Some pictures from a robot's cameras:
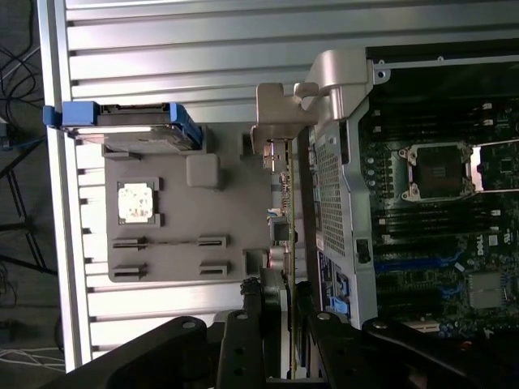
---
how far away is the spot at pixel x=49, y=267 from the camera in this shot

About 1.234 m

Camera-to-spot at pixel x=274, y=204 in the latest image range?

About 0.431 m

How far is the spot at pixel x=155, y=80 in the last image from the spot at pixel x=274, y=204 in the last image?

About 0.233 m

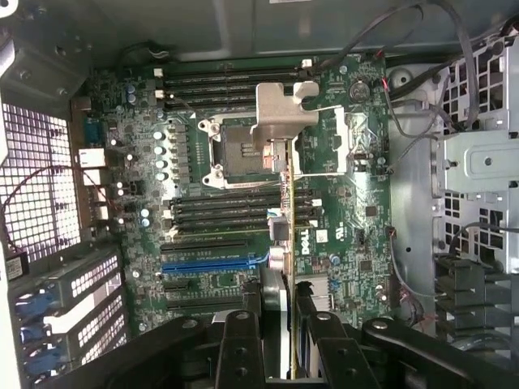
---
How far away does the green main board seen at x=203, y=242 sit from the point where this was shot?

About 0.331 m

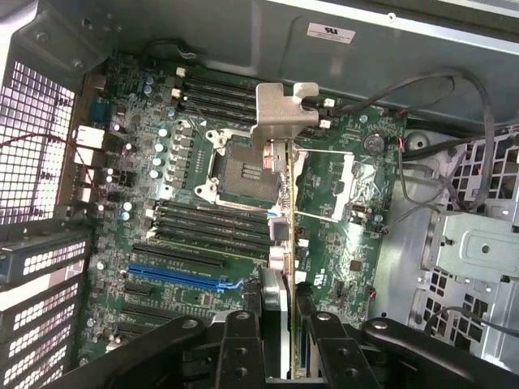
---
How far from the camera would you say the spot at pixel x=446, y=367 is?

About 0.087 m

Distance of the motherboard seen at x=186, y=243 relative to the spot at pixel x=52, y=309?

About 0.125 m

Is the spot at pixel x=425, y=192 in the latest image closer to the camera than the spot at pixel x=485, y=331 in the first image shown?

Yep

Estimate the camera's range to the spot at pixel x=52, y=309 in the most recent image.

About 0.269 m

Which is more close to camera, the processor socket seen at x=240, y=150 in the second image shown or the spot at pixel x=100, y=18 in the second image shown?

The spot at pixel x=100, y=18 in the second image shown

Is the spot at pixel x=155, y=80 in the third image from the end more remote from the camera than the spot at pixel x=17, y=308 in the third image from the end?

Nope

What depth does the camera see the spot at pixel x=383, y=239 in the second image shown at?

About 0.338 m

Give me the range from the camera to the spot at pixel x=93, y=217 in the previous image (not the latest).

About 0.312 m

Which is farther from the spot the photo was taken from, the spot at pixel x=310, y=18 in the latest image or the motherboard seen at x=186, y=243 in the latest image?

The motherboard seen at x=186, y=243 in the latest image

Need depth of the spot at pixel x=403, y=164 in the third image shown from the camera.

About 0.334 m

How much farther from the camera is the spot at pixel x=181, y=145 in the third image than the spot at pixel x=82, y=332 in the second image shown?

0.062 m

